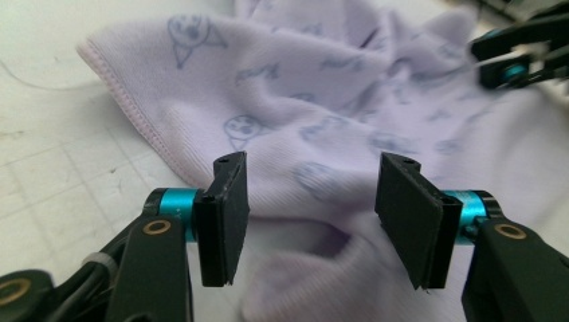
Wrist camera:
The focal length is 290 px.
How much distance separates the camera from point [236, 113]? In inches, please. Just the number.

6.5

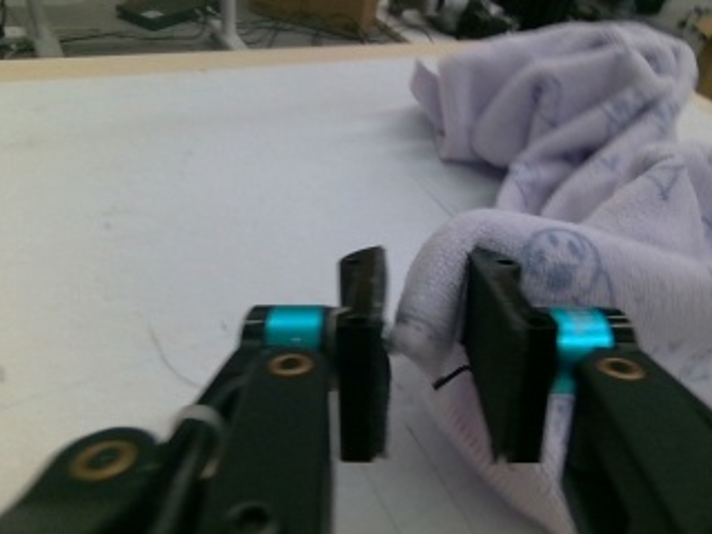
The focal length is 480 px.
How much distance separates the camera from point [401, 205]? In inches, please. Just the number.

9.4

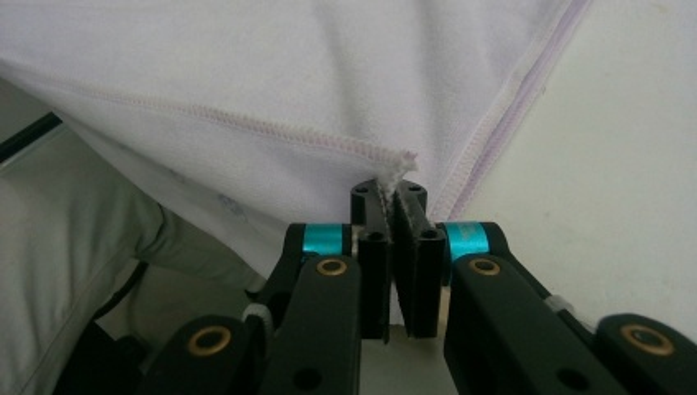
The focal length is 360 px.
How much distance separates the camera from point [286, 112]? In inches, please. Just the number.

7.0

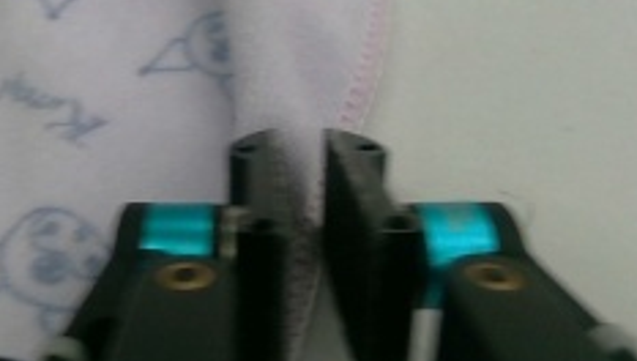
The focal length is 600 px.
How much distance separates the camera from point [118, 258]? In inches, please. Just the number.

2.9

